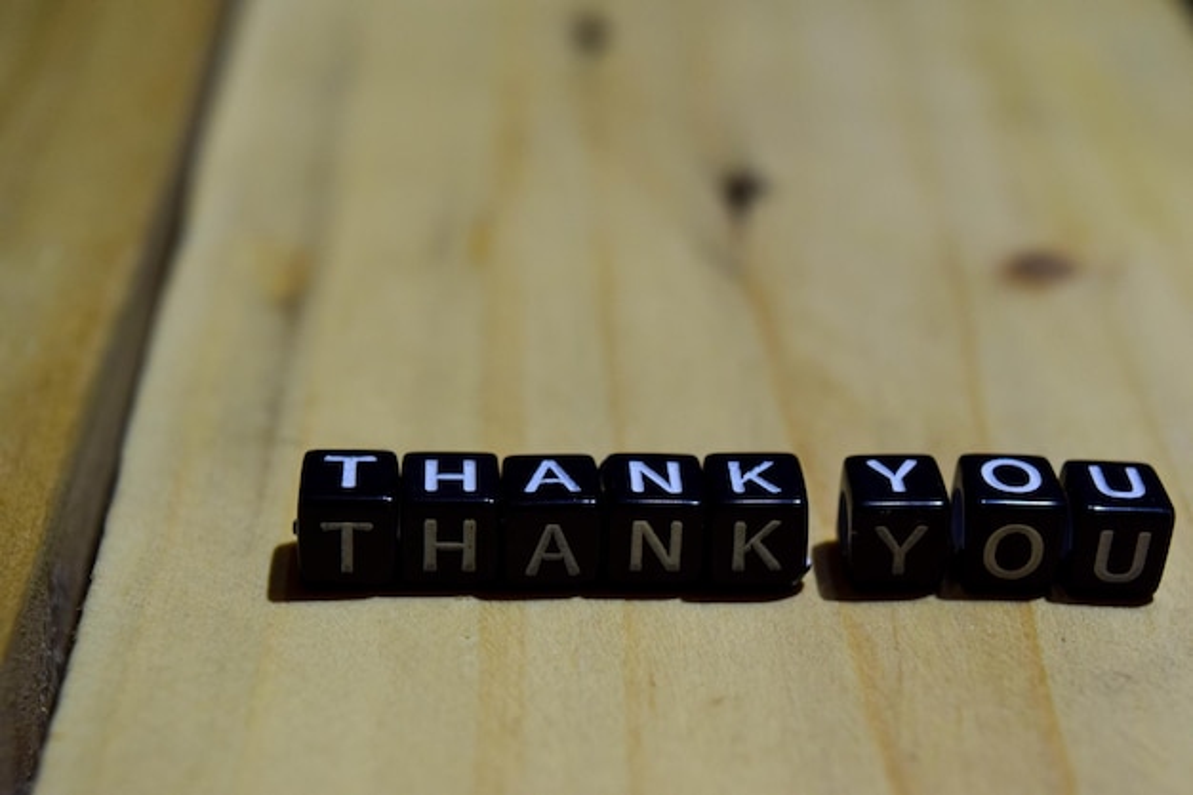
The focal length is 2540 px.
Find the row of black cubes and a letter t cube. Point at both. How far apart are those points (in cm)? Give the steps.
Row of black cubes: pixel (723, 527), depth ≈ 15.4 cm
Letter t cube: pixel (347, 517), depth ≈ 15.3 cm
Offset across the image ≈ 2.3 cm
Depth offset = 15.4 − 15.3 = 0.1 cm
Distance = √(offset across the image² + depth offset²) = √(2.3² + 0.1²) = 2.3 cm
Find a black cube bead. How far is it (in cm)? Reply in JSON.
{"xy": [1007, 523], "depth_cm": 15.4}
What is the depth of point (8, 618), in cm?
14.7
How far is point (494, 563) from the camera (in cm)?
15.6
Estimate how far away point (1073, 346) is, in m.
0.181
